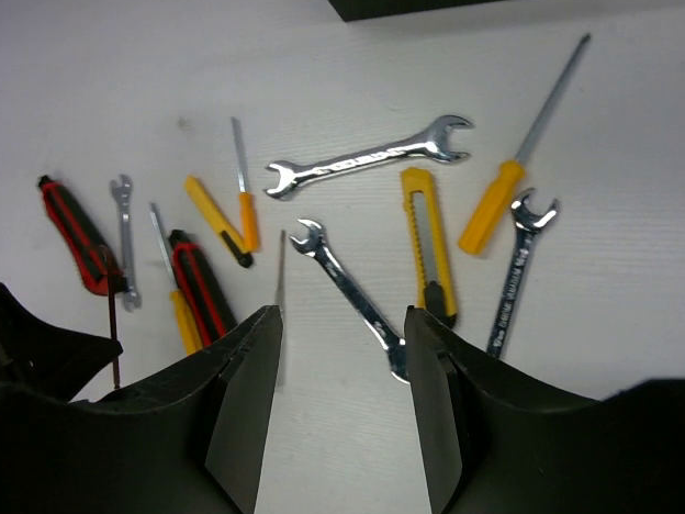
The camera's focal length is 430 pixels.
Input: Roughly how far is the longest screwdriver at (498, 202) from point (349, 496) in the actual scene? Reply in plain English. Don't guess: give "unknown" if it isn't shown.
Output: ~25.5 cm
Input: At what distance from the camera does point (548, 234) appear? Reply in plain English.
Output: Somewhere near 29.2 cm.
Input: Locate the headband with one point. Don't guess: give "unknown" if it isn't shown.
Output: unknown
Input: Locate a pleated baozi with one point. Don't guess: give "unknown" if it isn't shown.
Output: unknown
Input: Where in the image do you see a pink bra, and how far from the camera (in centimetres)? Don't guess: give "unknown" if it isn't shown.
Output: unknown
